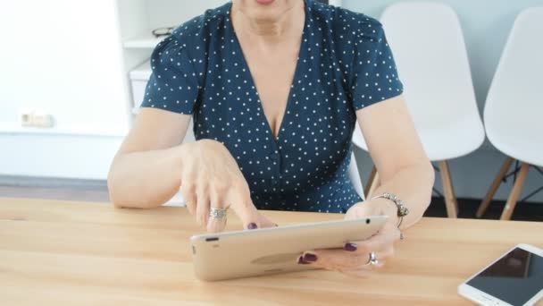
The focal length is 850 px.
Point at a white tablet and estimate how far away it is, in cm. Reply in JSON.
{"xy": [272, 246], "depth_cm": 100.3}
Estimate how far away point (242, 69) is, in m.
1.369
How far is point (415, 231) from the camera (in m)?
1.190
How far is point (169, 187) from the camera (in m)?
1.201
